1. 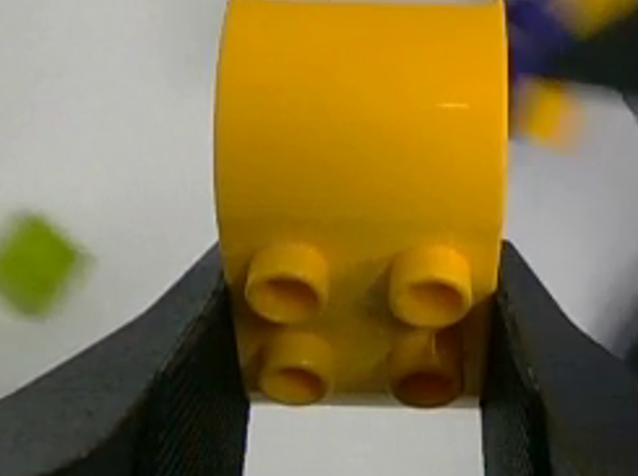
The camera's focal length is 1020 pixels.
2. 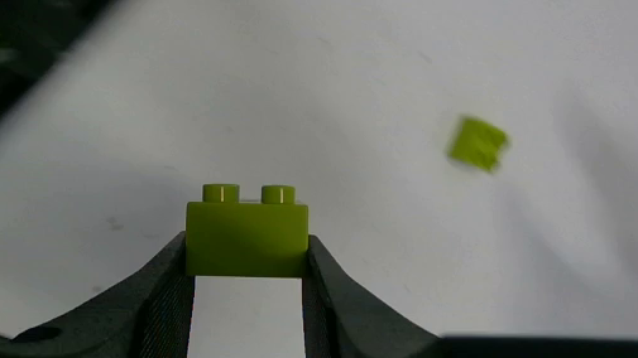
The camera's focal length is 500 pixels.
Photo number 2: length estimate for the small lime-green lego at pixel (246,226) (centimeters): 3.3
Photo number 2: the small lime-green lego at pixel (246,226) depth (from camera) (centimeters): 13.4
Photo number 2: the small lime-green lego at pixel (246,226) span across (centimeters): 2.0
